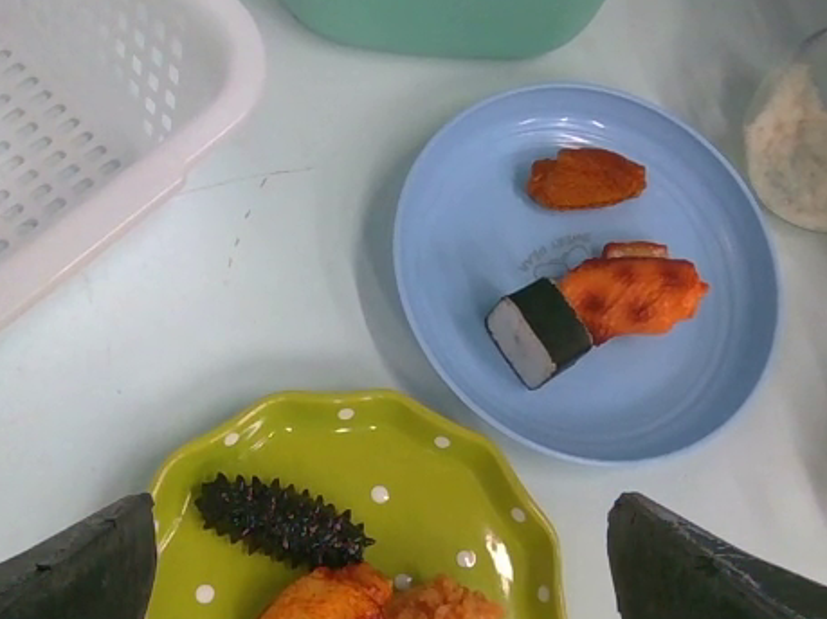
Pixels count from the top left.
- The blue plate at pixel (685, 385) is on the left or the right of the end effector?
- right
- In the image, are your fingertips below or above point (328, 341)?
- below
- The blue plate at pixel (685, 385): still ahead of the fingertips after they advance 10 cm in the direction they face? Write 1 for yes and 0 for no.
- 1
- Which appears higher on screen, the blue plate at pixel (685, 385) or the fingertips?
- the blue plate at pixel (685, 385)
